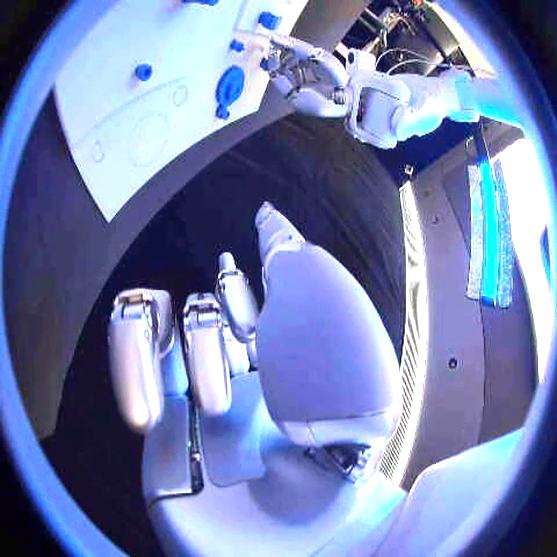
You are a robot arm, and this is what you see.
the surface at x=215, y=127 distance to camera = 24.1 cm.
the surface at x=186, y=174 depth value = 27.4 cm.
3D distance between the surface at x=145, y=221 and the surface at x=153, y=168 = 9.6 cm.
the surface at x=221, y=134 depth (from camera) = 28.4 cm.
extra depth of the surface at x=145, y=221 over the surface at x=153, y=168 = 5.7 cm.
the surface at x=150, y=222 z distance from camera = 24.7 cm.
